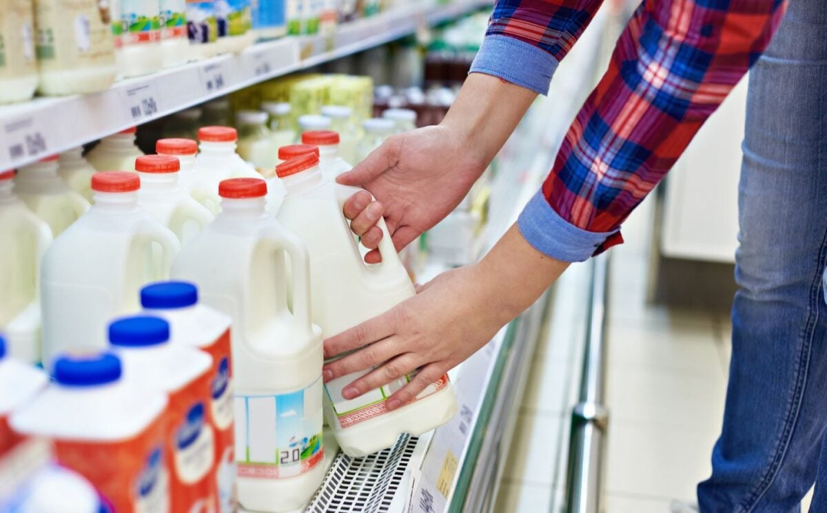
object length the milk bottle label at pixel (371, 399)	10.8 centimeters.
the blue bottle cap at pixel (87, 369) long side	4.2 centimeters.
